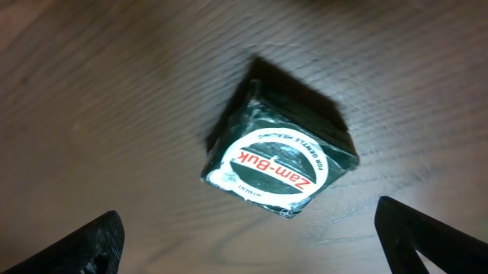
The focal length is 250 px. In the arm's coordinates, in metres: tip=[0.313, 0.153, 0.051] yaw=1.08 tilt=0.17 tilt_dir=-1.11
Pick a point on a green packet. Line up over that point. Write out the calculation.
Green packet: at (282, 153)
Spot straight below the gripper: (249, 162)
Gap right in the picture ≈ 0.016 m
Gap up in the picture ≈ 0.006 m
Picture right, in the arm's axes = (cos(yaw), sin(yaw)) = (cos(1.08), sin(1.08)) = (0.471, 0.882)
Picture up, in the arm's axes = (-sin(yaw), cos(yaw)) = (-0.882, 0.471)
Move = gap right × picture right + gap up × picture up = 0.016 × (0.471, 0.882) + 0.006 × (-0.882, 0.471) = (0.002, 0.017) m
Goal = tip + move = (0.313, 0.153) + (0.002, 0.017) = (0.315, 0.170) m
Distance to move = √(0.002² + 0.017²) = 0.017 m
Lined up before moving (within 0.02 m)? 0.017 < 0.02, so yes
